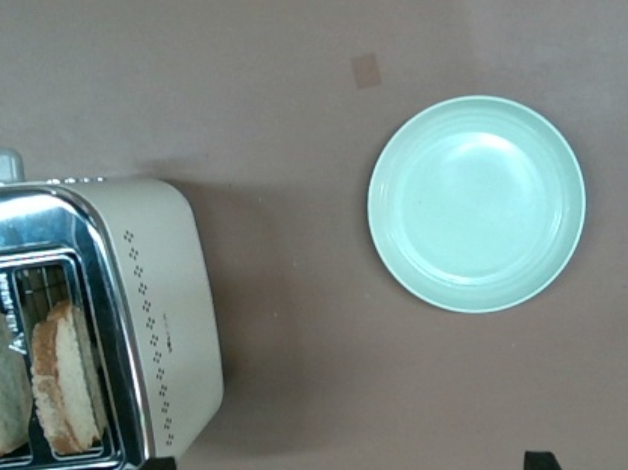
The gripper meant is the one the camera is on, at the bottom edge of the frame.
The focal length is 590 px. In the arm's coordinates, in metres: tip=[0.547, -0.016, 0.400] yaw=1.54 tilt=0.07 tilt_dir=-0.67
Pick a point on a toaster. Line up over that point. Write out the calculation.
Toaster: at (17, 246)
Spot straight below the gripper: (398, 251)
Error right in the picture ≈ -0.252 m
Error up in the picture ≈ 0.032 m
Picture right, in the arm's axes = (cos(yaw), sin(yaw)) = (cos(1.54), sin(1.54)) = (0.031, 1.000)
Picture up, in the arm's axes = (-sin(yaw), cos(yaw)) = (-1.000, 0.031)
Move = error right * picture right + error up * picture up = -0.252 * (0.031, 1.000) + 0.032 * (-1.000, 0.031) = (-0.040, -0.251) m
New position = tip + move = (0.547, -0.016) + (-0.040, -0.251) = (0.507, -0.267) m
Length of the move = sqrt((-0.040)^2 + (-0.251)^2) = 0.254 m
Lined up before the move (within 0.02 m)? 0.254 >= 0.02, so no
